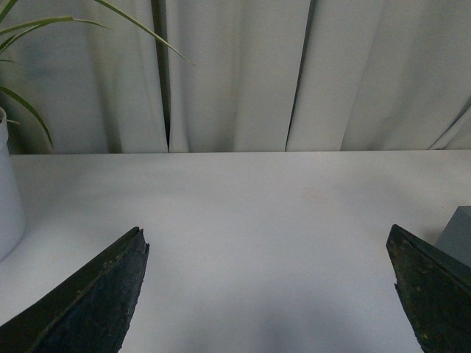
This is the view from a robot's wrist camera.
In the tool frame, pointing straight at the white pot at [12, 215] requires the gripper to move down.
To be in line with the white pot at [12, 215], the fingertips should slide 25 cm to the left.
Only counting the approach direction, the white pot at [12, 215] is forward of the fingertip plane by 17 cm.
